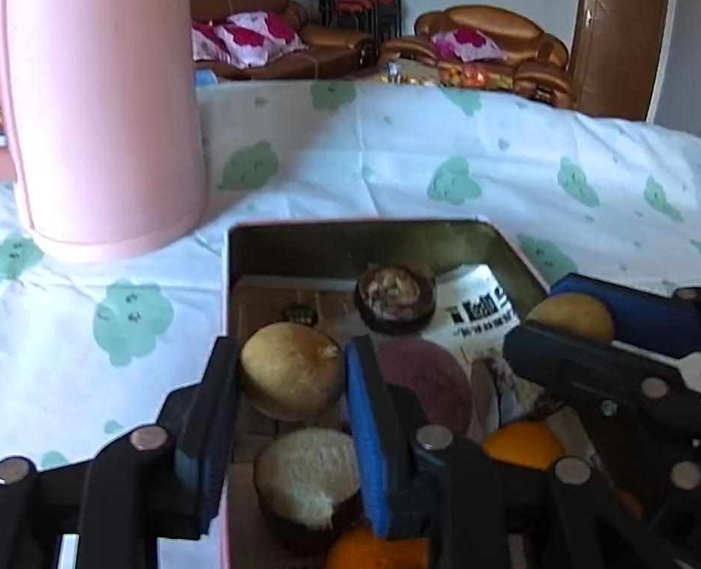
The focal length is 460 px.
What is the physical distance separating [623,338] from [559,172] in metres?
0.35

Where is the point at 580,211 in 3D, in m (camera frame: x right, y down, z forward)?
(0.212, -0.060, 0.381)

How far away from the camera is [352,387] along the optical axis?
4.24 inches

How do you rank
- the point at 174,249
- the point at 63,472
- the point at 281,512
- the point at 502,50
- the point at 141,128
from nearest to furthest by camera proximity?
the point at 63,472 < the point at 281,512 < the point at 141,128 < the point at 174,249 < the point at 502,50

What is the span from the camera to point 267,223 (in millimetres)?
227

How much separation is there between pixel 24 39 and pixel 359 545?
27.9cm

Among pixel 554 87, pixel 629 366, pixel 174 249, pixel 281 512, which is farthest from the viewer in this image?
pixel 554 87

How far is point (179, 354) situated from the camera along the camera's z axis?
0.21m

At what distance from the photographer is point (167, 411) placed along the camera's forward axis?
3.52 inches

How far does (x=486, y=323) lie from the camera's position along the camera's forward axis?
24.6cm

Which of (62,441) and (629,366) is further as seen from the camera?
(62,441)

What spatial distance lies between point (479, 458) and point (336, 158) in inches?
13.29

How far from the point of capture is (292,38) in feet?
9.21

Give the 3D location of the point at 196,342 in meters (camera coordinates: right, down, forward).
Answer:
(-0.076, 0.030, 0.219)

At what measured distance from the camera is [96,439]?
16.4 cm

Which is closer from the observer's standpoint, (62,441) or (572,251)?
(62,441)

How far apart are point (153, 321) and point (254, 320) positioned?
5.4 cm

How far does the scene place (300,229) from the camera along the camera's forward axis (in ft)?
0.76

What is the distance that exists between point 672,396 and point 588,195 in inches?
15.03

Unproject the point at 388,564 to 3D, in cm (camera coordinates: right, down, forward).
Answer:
(1.3, 7.7, 11.0)

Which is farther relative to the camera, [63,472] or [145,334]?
[145,334]

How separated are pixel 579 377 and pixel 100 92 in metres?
0.26

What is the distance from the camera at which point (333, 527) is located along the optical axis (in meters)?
0.12
